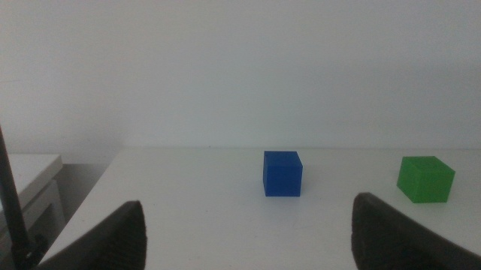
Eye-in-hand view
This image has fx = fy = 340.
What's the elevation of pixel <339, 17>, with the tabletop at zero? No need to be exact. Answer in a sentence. Its height is 242 mm.
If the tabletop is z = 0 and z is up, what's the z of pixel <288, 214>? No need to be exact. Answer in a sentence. Its height is 0 mm.
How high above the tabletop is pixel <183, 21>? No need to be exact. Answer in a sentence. Its height is 237 mm.
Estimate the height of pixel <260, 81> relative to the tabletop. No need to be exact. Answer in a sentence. Its height is 134 mm.
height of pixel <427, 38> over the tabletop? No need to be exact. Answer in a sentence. Its height is 208 mm.
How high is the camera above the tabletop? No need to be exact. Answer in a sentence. It's 274 mm up.
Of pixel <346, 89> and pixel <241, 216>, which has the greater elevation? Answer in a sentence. It's pixel <346, 89>.
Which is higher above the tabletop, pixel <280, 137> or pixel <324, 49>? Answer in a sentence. It's pixel <324, 49>.
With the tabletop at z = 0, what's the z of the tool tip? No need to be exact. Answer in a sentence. The drop is 202 mm.
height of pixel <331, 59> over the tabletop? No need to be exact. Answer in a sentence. It's 173 mm up.
